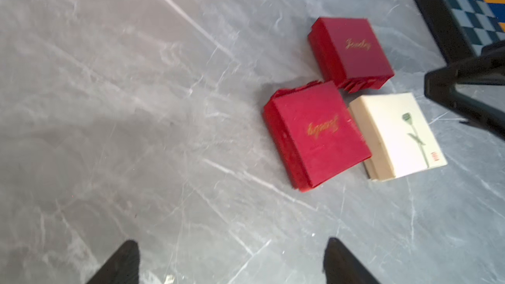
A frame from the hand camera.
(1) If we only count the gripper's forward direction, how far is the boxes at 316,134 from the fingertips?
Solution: 15.2 centimetres
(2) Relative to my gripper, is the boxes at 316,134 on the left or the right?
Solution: Right
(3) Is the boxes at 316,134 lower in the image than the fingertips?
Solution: No
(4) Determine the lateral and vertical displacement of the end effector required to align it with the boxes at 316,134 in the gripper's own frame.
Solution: Right: 8.0 centimetres; down: 5.0 centimetres
